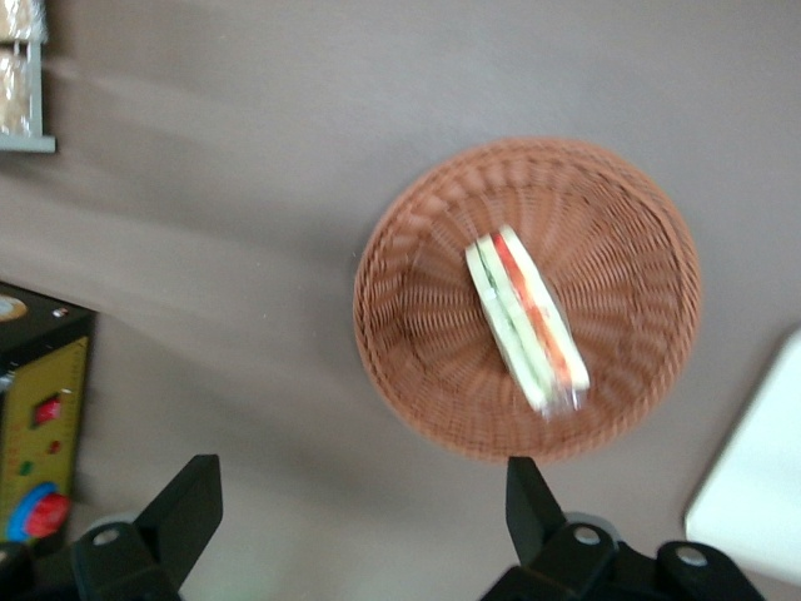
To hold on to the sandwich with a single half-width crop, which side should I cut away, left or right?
Left.
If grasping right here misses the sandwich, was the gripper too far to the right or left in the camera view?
Left.
